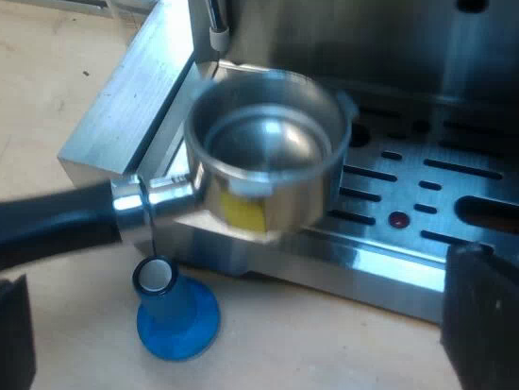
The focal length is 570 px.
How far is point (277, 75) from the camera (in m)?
0.233
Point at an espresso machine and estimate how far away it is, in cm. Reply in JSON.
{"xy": [368, 23], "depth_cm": 34.1}
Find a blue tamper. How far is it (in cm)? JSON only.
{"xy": [175, 310], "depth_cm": 31.4}
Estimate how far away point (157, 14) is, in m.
0.455
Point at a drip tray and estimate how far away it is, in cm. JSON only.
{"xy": [425, 182], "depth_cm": 33.1}
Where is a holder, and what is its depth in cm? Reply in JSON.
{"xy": [268, 159], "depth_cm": 23.8}
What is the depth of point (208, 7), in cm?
35.9
